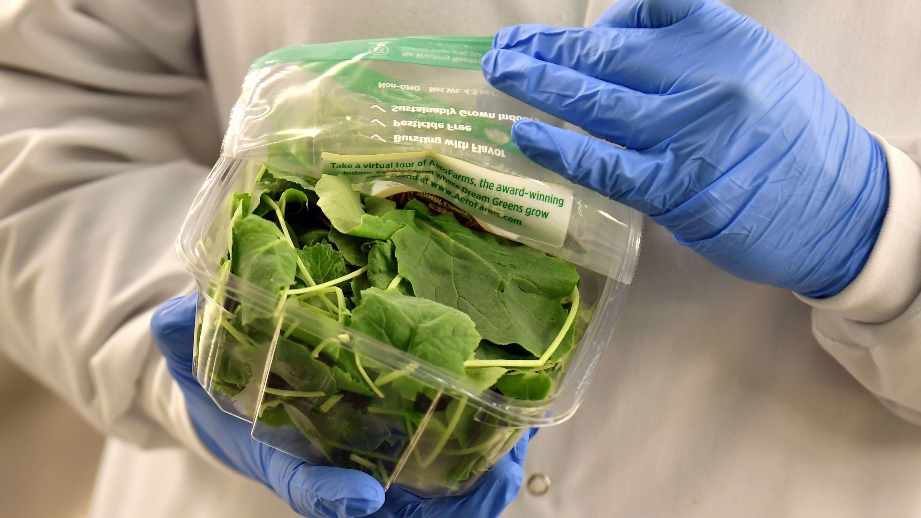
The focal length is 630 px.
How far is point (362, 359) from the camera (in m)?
0.234
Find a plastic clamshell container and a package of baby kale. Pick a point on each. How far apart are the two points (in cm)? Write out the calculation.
Plastic clamshell container: pixel (395, 422), depth ≈ 24.9 cm
Package of baby kale: pixel (396, 266), depth ≈ 26.0 cm
Gap in the image plane ≈ 6.1 cm
Depth gap = 26.0 − 24.9 = 1.1 cm
Straight-line distance = √(gap in the image plane² + depth gap²) = √(6.1² + 1.1²) = 6.2 cm
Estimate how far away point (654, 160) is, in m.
0.282
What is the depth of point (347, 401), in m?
0.245
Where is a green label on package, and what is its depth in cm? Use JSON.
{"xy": [469, 190], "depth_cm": 27.2}
